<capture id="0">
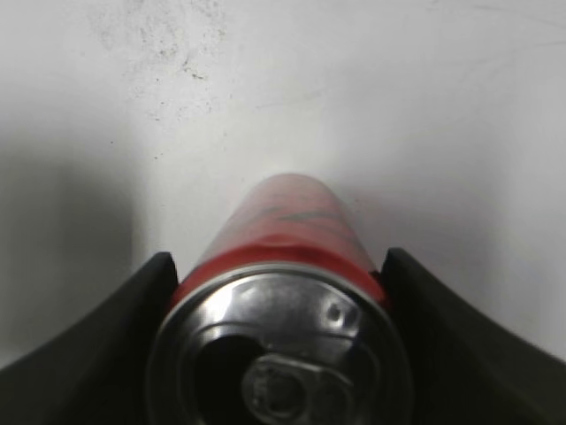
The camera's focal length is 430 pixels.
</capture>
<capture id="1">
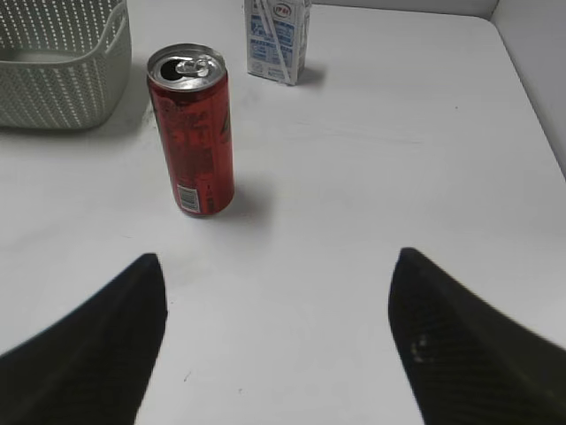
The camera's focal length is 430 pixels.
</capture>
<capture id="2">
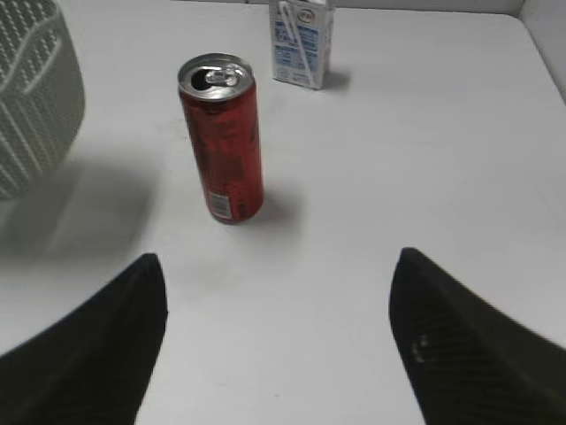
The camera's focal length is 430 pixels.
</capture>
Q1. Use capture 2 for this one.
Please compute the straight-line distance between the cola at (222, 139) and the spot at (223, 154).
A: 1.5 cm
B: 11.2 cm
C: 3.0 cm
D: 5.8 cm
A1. A

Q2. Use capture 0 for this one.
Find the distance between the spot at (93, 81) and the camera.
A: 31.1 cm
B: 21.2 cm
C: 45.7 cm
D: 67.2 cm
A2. B

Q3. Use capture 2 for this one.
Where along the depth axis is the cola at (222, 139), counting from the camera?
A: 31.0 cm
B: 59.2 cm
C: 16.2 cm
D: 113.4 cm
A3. A

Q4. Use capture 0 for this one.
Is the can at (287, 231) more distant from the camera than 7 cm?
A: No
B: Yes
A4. B

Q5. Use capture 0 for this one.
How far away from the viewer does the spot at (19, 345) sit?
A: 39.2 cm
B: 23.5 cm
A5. B

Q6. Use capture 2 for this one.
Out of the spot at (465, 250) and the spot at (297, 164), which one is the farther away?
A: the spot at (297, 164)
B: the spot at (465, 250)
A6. A

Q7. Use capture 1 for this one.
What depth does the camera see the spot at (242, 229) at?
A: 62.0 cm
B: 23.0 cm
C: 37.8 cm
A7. C

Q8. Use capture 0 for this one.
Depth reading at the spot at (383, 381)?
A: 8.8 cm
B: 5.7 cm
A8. A

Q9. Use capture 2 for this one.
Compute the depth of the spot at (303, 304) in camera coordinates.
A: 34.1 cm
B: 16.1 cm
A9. A

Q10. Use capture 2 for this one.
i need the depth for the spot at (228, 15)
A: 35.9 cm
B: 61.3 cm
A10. B

